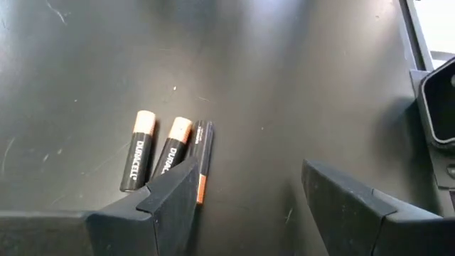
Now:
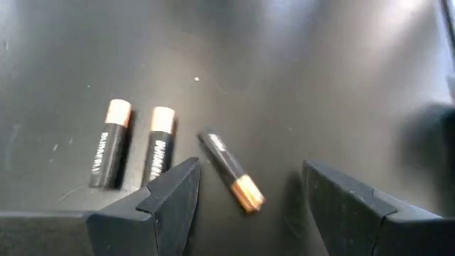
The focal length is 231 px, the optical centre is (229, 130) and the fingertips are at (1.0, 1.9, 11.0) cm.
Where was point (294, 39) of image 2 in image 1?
[277, 44]
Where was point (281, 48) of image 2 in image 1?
[265, 52]
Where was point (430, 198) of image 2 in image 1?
[402, 187]
